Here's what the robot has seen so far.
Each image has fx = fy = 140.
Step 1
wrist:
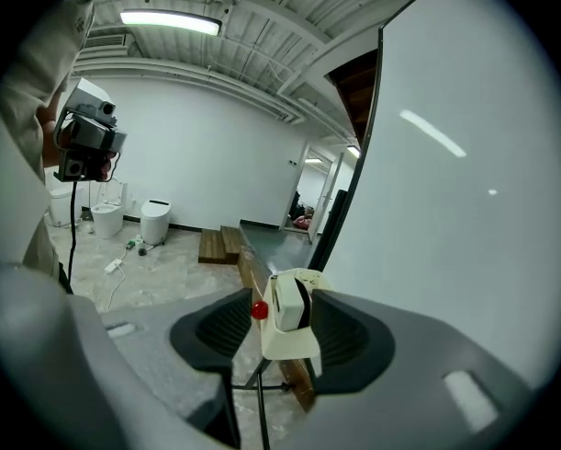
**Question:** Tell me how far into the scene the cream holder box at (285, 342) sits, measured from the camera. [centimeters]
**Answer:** 17 cm

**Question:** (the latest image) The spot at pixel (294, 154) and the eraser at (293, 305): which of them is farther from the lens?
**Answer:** the spot at pixel (294, 154)

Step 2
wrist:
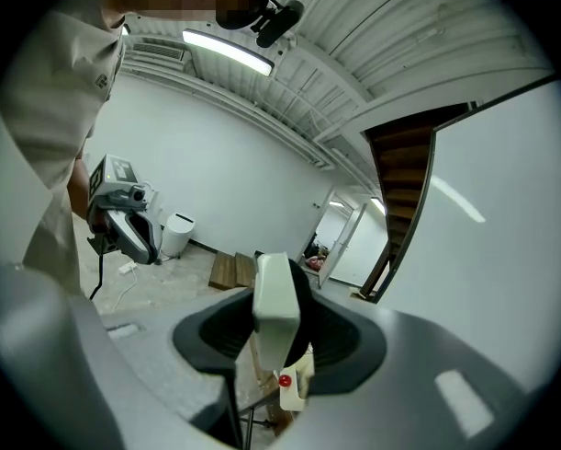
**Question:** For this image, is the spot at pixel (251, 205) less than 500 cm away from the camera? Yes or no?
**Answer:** yes

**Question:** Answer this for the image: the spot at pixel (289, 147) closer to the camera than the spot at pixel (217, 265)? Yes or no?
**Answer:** no

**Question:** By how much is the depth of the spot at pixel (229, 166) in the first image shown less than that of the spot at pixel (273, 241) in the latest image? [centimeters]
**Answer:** 57 cm

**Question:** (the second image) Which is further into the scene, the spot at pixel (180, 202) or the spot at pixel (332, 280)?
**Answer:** the spot at pixel (332, 280)

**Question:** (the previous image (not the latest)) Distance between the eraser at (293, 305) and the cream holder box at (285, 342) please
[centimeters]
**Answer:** 7 cm

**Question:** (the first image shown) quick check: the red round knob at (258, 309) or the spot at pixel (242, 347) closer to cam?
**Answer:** the red round knob at (258, 309)

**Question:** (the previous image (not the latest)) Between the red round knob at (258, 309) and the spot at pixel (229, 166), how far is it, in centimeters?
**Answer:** 252 cm

